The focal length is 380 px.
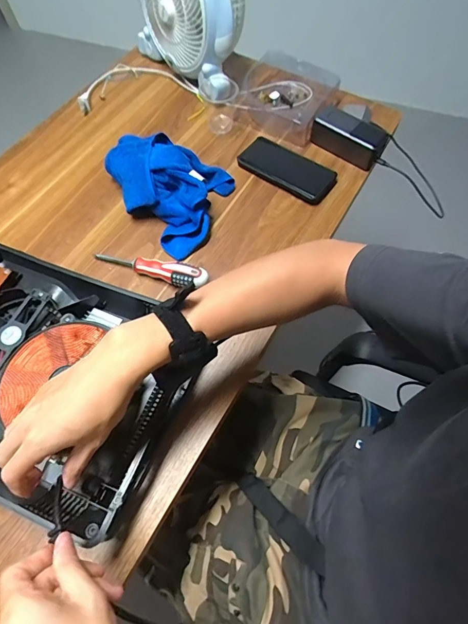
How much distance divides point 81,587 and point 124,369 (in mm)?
167

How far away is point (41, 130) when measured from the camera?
2.450 ft

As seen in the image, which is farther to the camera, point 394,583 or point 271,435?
point 271,435

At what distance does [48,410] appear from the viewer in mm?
319

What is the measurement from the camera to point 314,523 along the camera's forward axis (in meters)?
0.545

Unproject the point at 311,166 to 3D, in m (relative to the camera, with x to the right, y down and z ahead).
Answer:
(0.140, -0.262, 0.674)

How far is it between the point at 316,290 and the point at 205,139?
48.5 cm

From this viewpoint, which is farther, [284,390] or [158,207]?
[284,390]

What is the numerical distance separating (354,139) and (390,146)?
0.464ft

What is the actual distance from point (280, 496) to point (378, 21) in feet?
2.351

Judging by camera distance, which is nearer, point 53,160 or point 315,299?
point 315,299

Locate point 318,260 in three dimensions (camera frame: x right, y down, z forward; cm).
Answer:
(8.7, -5.3, 38.6)

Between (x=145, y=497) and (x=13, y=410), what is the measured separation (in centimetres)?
18.3

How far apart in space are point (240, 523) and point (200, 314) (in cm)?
40.5

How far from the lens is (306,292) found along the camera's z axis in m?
0.377

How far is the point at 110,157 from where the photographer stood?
2.044 ft

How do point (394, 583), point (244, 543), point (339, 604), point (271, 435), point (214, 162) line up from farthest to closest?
point (214, 162)
point (271, 435)
point (244, 543)
point (339, 604)
point (394, 583)

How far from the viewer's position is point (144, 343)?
33.7 centimetres

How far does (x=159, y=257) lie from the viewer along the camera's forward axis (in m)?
0.599

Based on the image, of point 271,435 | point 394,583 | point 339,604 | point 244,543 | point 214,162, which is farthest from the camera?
point 214,162

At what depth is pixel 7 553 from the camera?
425 millimetres

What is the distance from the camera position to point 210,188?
0.657m

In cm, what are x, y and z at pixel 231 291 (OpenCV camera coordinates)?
(-0.3, -2.0, 36.7)
